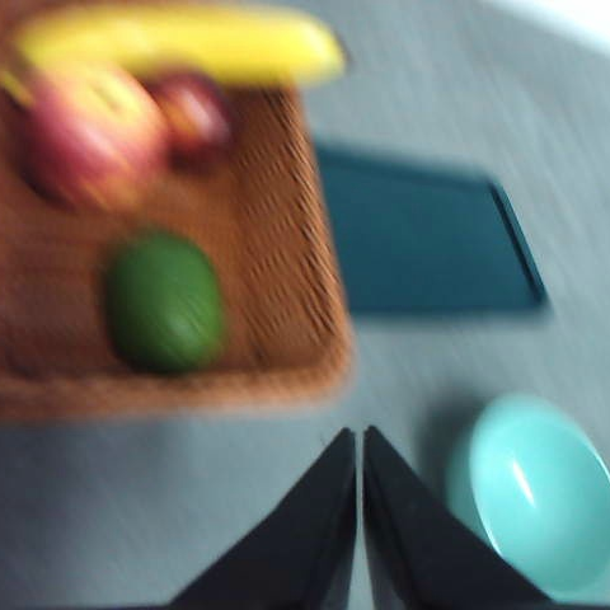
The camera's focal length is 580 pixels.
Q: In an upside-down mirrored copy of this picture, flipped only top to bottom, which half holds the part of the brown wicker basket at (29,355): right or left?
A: left
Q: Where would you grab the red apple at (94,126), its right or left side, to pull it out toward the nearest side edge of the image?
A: left
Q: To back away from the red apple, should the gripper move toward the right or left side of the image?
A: right
